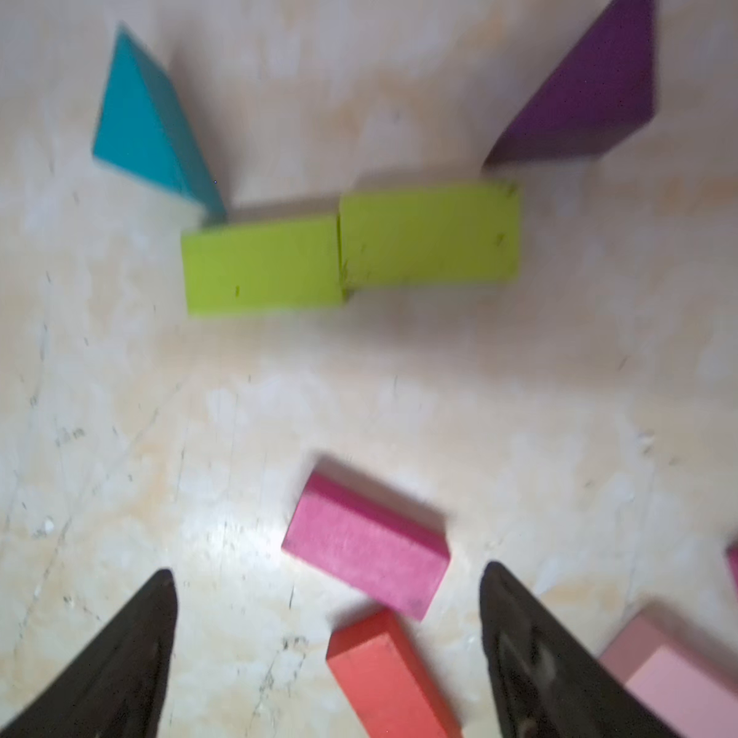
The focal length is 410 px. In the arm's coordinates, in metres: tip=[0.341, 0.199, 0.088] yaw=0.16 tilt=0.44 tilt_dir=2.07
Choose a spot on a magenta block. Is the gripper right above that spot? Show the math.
Magenta block: pixel (354, 539)
Going straight down, the gripper lands at: (350, 491)
Gap right in the image ≈ 0.003 m
Gap up in the image ≈ -0.016 m
Image right, in the arm's axes = (cos(yaw), sin(yaw)) = (cos(0.16), sin(0.16)) = (0.987, 0.159)
Image up, in the arm's axes = (-sin(yaw), cos(yaw)) = (-0.159, 0.987)
Move = gap right * image right + gap up * image up = 0.003 * (0.987, 0.159) + (-0.016) * (-0.159, 0.987) = (0.006, -0.015) m
Goal = tip + move = (0.341, 0.199) + (0.006, -0.015) = (0.347, 0.184) m
Distance to move = sqrt(0.006^2 + (-0.015)^2) = 0.016 m
Lined up (within 0.02 m)? 0.016 < 0.02, so yes
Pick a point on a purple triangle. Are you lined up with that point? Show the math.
Purple triangle: pixel (592, 103)
Going straight down, the gripper lands at: (350, 491)
Gap right in the image ≈ 0.070 m
Gap up in the image ≈ 0.119 m
Image right, in the arm's axes = (cos(yaw), sin(yaw)) = (cos(0.16), sin(0.16)) = (0.987, 0.159)
Image up, in the arm's axes = (-sin(yaw), cos(yaw)) = (-0.159, 0.987)
Move = gap right * image right + gap up * image up = 0.070 * (0.987, 0.159) + 0.119 * (-0.159, 0.987) = (0.050, 0.129) m
Goal = tip + move = (0.341, 0.199) + (0.050, 0.129) = (0.391, 0.328) m
Distance to move = sqrt(0.050^2 + 0.129^2) = 0.138 m
Lined up (within 0.02 m)? 0.138 >= 0.02, so no
